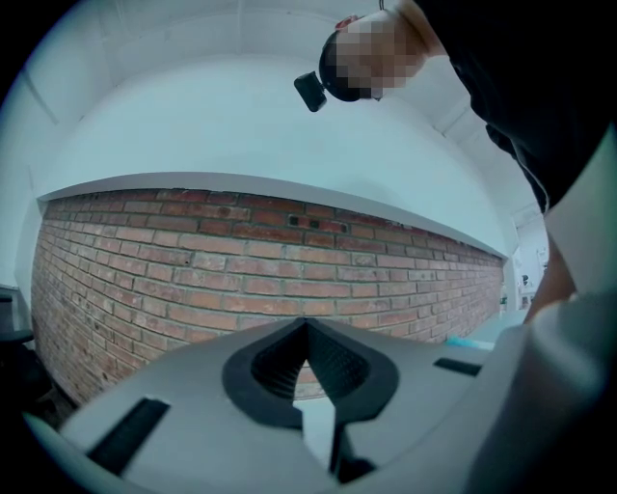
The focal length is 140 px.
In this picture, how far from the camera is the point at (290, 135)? 407 mm
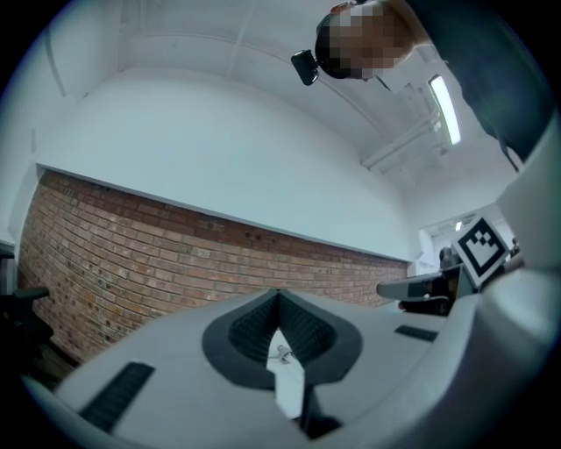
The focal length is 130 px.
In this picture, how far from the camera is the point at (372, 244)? 1240 mm
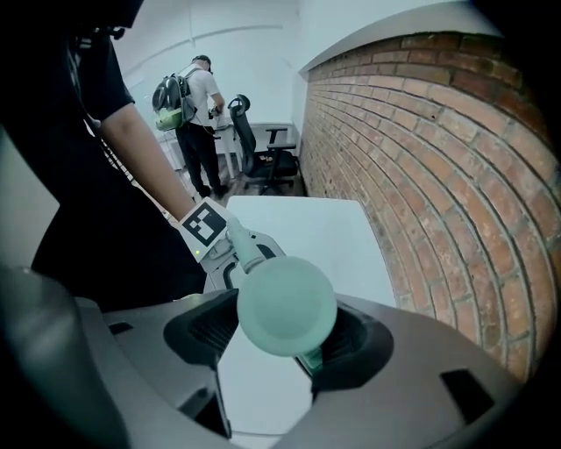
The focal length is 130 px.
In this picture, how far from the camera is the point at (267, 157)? 1395 mm
